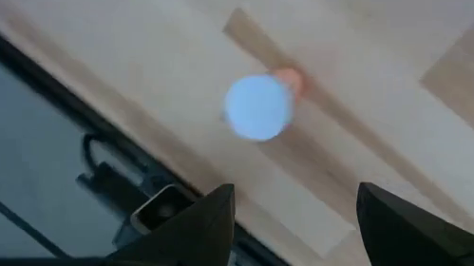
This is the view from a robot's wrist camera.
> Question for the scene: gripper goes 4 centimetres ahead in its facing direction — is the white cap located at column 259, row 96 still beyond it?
no
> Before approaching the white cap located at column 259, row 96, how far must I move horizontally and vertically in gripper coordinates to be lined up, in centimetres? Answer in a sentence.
In the gripper frame, pointing the fingers straight at the white cap located at column 259, row 96 calls for a shift of 1.3 centimetres to the left and 3.1 centimetres up.
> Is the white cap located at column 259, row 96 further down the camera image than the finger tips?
No.
